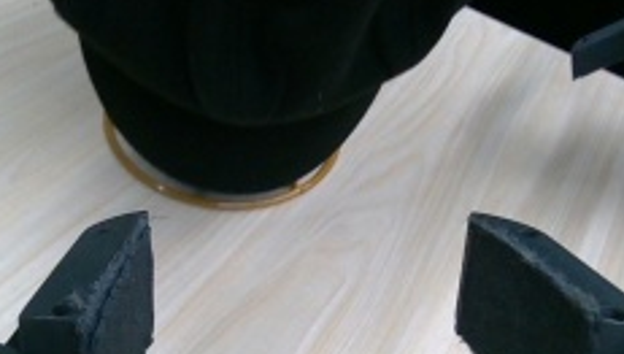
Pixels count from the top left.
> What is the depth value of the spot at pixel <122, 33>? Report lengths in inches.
9.4 in
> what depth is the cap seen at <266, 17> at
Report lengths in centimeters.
22.8 cm
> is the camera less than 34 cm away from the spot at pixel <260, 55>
Yes
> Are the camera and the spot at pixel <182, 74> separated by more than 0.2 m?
Yes
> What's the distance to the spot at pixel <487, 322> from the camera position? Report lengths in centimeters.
9.3 cm
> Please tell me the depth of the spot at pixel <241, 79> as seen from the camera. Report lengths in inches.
9.7 in
